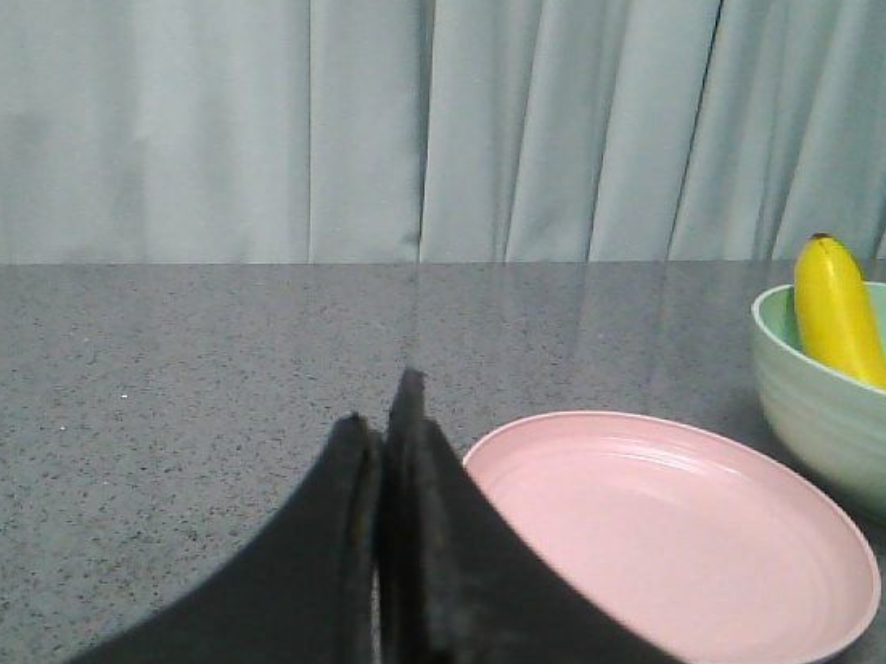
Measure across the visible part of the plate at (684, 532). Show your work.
Physical span ≈ 19.7 cm
Edges: (517, 420), (851, 643)
Span in pixels = sqrt((851 - 517)^2 + (643 - 420)^2) = 402 px
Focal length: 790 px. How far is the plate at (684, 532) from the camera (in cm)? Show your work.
Depth = focal length * physical span / span in pixels = 790 * 19.7 / 402 = 38.7 cm
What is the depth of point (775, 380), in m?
0.432
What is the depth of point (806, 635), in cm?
33.8
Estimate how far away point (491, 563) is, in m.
0.077
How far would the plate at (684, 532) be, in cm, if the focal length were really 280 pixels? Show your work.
Depth = focal length * physical span / span in pixels = 280 * 19.7 / 402 = 13.7 cm
